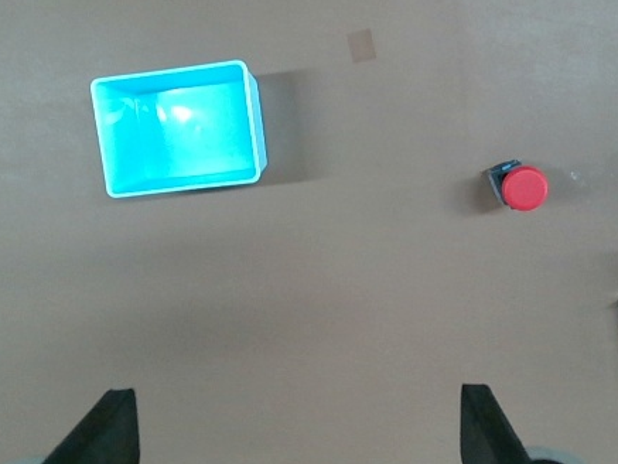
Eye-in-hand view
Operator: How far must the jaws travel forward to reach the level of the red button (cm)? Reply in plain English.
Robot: To be level with the red button, the gripper must still advance 31.0 cm.
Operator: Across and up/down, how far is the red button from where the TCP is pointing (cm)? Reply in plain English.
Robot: The sideways and vertical offset from the gripper's axis to the red button is 17.1 cm right and 4.0 cm up.
